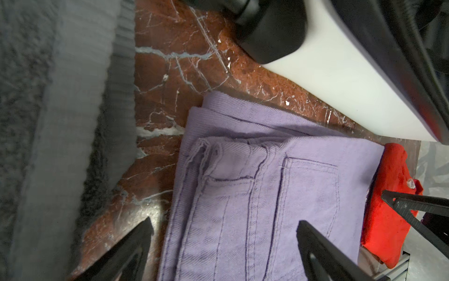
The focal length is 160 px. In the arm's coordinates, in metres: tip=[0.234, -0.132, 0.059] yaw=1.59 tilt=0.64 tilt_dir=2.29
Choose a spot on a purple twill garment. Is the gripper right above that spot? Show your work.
Purple twill garment: at (269, 171)
Going straight down, the gripper lands at: (205, 211)
Gap right in the image ≈ 0.069 m
Gap up in the image ≈ 0.018 m
Image right, in the arm's axes = (cos(yaw), sin(yaw)) = (cos(1.59), sin(1.59)) = (-0.019, 1.000)
Image up, in the arm's axes = (-sin(yaw), cos(yaw)) = (-1.000, -0.019)
Move = gap right * image right + gap up * image up = 0.069 * (-0.019, 1.000) + 0.018 * (-1.000, -0.019) = (-0.019, 0.069) m
Goal = tip + move = (0.234, -0.132) + (-0.019, 0.069) = (0.215, -0.063) m
Distance to move = sqrt((-0.019)^2 + 0.069^2) = 0.072 m
Lined up (within 0.02 m)? 0.072 >= 0.02, so no
